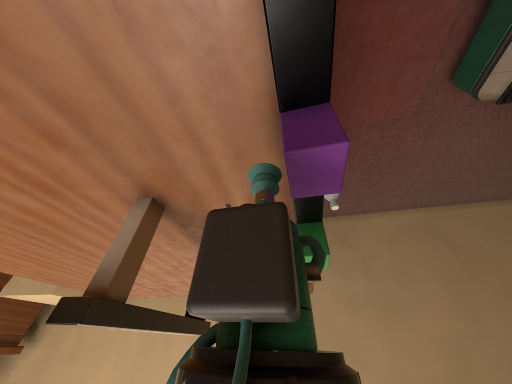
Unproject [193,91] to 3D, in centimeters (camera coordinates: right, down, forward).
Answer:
(-5.2, -8.4, 15.2)

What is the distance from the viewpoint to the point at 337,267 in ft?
4.44

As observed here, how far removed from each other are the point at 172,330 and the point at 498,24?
3.734ft

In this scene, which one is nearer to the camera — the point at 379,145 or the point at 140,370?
the point at 379,145

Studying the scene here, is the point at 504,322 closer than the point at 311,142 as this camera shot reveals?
No

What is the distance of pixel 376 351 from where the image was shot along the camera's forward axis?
103.8cm

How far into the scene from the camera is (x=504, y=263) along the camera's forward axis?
3.751 ft

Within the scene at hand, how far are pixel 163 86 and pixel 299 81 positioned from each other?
0.11m

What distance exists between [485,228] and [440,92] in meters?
1.16

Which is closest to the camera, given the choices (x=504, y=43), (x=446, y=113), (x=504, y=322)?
(x=504, y=43)

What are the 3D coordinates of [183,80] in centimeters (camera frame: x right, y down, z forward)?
(-5.8, -8.9, 14.6)

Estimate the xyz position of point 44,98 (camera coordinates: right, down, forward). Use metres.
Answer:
(-0.185, -0.082, 0.160)

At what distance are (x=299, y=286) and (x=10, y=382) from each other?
8.887 ft

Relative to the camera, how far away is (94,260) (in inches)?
19.41

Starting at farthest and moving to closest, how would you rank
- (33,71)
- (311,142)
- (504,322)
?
(504,322), (33,71), (311,142)

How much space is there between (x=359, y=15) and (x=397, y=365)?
5.354 feet

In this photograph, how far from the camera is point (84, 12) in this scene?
0.12 meters

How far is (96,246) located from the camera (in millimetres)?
417

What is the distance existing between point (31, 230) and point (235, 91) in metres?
0.50

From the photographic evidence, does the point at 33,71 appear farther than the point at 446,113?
No

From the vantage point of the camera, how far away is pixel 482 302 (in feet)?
3.48

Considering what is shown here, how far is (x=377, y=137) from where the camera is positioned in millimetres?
994

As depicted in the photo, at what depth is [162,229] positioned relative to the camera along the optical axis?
0.34 metres
